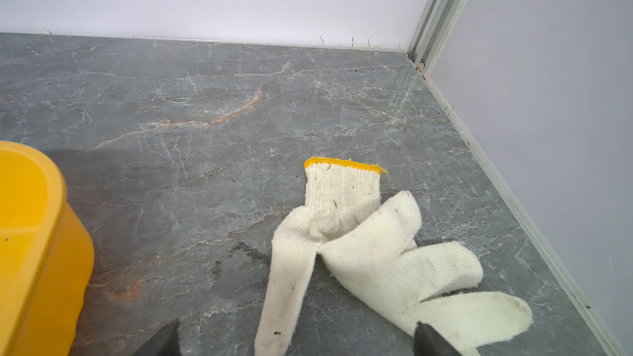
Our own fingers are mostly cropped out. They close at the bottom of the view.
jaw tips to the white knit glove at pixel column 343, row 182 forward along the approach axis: 14 centimetres.
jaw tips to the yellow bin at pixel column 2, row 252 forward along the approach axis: 7 centimetres.
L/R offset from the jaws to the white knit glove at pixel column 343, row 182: 4 centimetres right.
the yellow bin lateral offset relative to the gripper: 18 centimetres left.
